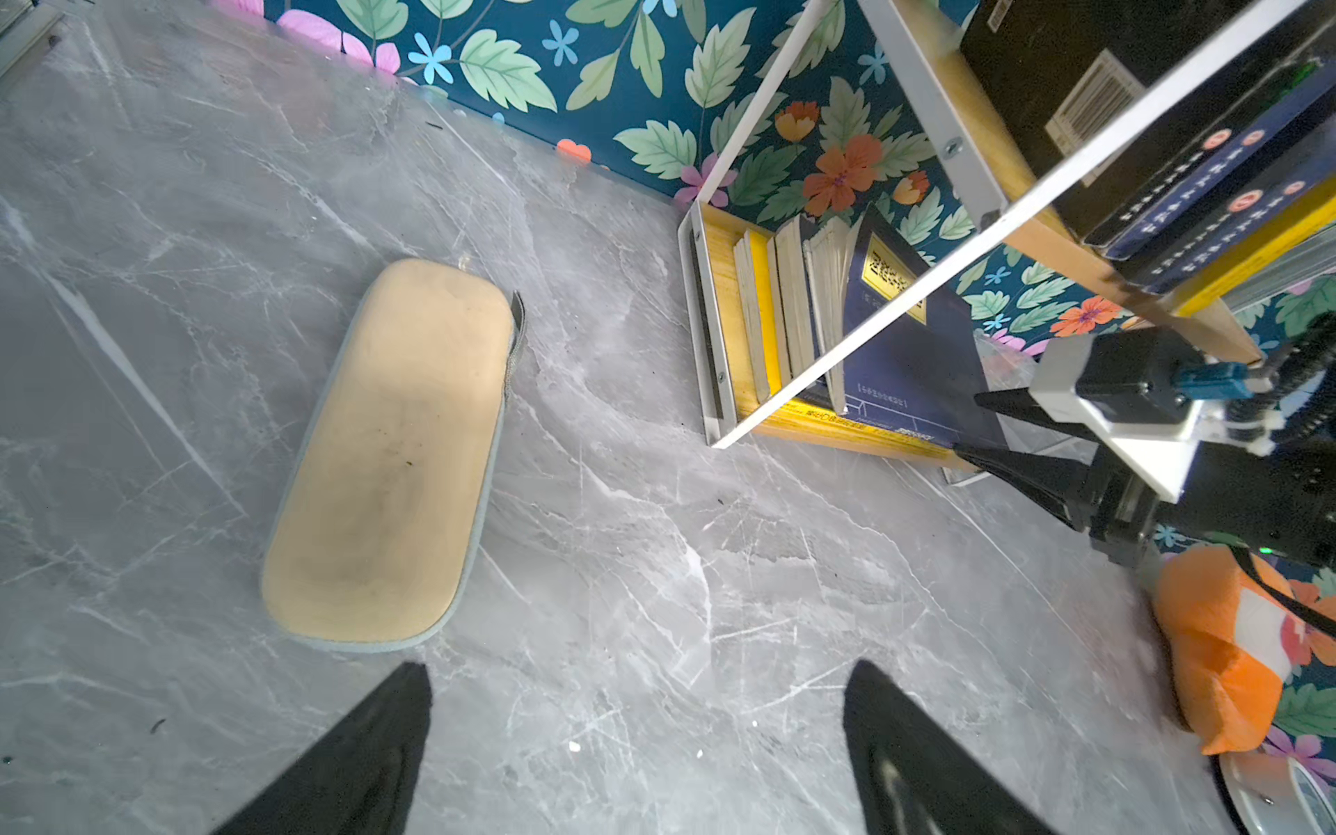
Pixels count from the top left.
Query: The navy book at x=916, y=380 is the target. Which way does the beige oblong case at x=378, y=529 have to move in the image to reach it, right or left?
Result: right
Query: Taking the navy book as the reference, is the beige oblong case at x=378, y=529 farther or closer from the camera's point of view?
Result: closer
Query: If the pale yellow label at x=888, y=276 marks the destination, how far should the beige oblong case at x=378, y=529 travel left/right, up/down and forward/back as the camera sees it?
Result: right: 11.0 in, up: 5.4 in and forward: 5.9 in
Query: which way does the beige oblong case at x=378, y=529 move in the image to get to the navy book, up or down?
Result: up
